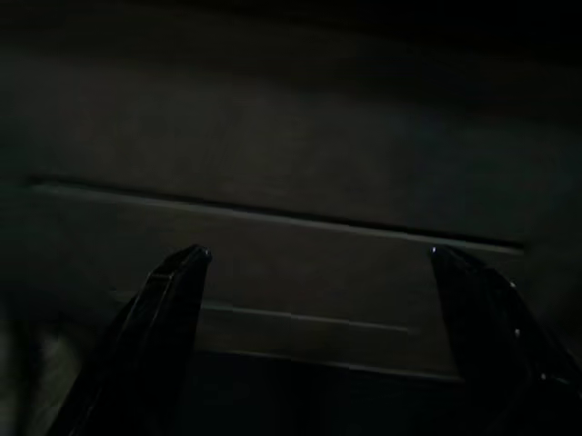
farther from camera: the spot at pixel [262, 220] or the spot at pixel [563, 381]? Reply in plain English. -> The spot at pixel [262, 220] is the more distant one.
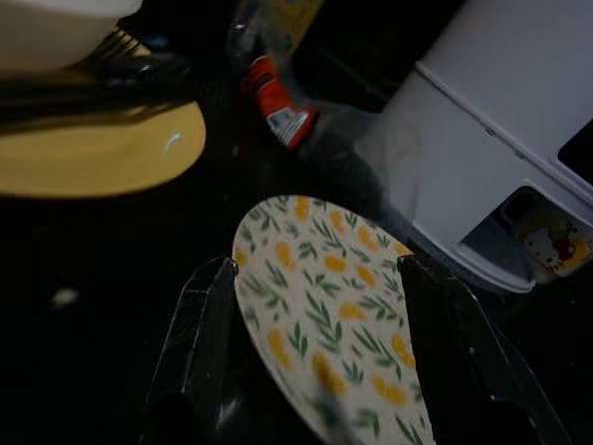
farther from camera: the spot at pixel [169, 150] or the spot at pixel [493, 262]? Reply in plain English. -> The spot at pixel [493, 262] is the more distant one.
